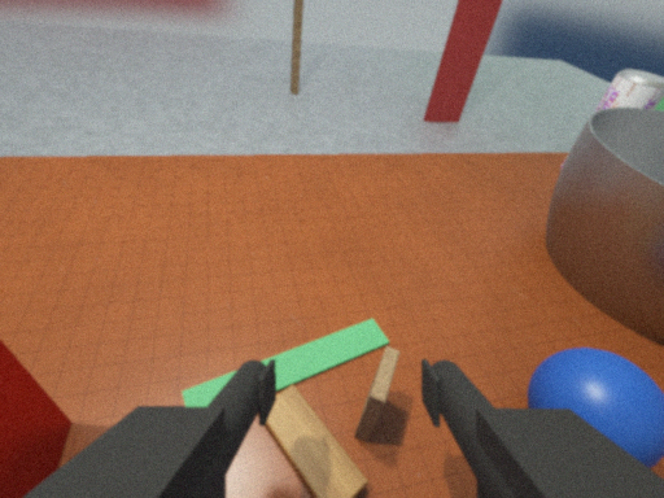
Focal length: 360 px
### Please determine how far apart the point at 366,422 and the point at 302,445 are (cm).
Approximately 4cm

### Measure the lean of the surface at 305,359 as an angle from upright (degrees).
Approximately 90 deg

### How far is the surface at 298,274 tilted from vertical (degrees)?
Approximately 90 deg

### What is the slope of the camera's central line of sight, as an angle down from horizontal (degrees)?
Approximately 42 deg

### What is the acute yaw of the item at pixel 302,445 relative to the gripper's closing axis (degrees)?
Approximately 48 deg

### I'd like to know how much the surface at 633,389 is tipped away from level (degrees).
Approximately 9 deg

